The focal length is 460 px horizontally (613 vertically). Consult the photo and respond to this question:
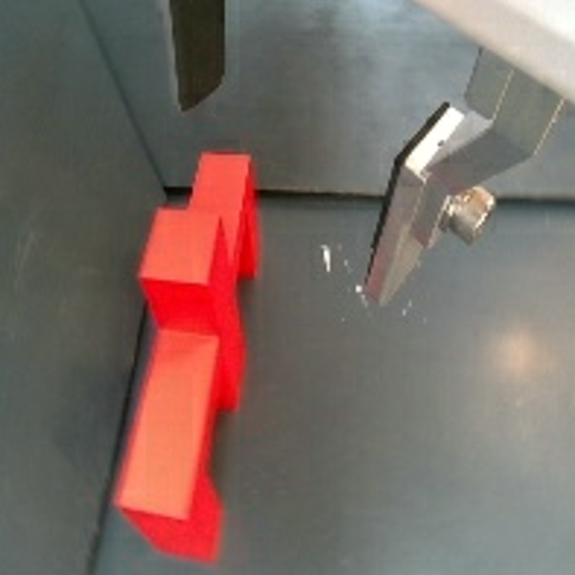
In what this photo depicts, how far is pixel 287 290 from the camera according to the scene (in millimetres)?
307

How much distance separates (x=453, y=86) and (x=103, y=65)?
249mm

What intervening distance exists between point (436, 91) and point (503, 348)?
13.4 centimetres

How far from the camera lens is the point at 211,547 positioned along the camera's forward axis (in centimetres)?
23.3

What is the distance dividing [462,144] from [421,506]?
18.4 cm

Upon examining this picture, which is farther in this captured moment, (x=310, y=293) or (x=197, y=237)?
(x=310, y=293)

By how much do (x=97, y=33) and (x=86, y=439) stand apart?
8.83 inches

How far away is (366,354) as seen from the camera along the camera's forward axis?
11.22 inches

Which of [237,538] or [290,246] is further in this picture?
[290,246]

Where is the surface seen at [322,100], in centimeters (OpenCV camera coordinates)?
(2.4, -9.9, 32.2)

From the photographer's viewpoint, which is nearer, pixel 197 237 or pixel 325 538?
pixel 197 237

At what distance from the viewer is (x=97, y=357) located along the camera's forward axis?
10.30 inches

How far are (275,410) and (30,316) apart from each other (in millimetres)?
142

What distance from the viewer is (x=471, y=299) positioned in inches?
11.77

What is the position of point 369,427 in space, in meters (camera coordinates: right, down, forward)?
(0.046, 0.059, 0.265)

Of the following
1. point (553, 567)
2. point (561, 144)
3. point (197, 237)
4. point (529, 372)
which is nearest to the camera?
point (197, 237)

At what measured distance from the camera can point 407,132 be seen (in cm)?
32.1

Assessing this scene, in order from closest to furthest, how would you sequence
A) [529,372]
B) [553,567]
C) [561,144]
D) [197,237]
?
[197,237]
[553,567]
[529,372]
[561,144]

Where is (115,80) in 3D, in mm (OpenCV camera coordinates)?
(-129, -116, 328)

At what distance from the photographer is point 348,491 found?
0.250 meters

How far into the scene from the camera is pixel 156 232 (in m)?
0.203

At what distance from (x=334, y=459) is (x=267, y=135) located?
0.571ft

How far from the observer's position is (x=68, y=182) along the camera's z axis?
0.276m
